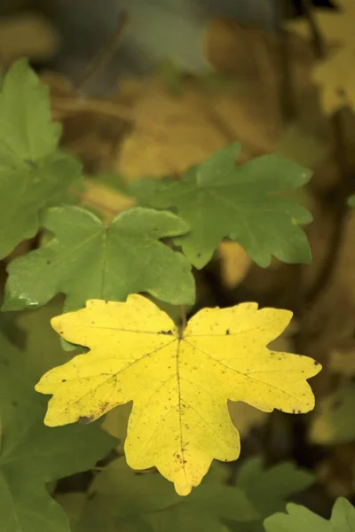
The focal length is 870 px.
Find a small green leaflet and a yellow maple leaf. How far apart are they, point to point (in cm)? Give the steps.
Small green leaflet: pixel (240, 207), depth ≈ 24.4 cm
Yellow maple leaf: pixel (174, 379), depth ≈ 22.3 cm
Offset across the image ≈ 4.9 cm
Depth offset = 24.4 − 22.3 = 2.1 cm
Straight-line distance = √(offset across the image² + depth offset²) = √(4.9² + 2.1²) = 5.3 cm
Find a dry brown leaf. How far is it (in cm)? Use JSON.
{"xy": [189, 129], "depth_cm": 34.5}
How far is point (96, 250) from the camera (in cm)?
23.6
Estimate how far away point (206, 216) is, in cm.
24.4
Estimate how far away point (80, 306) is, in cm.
22.9
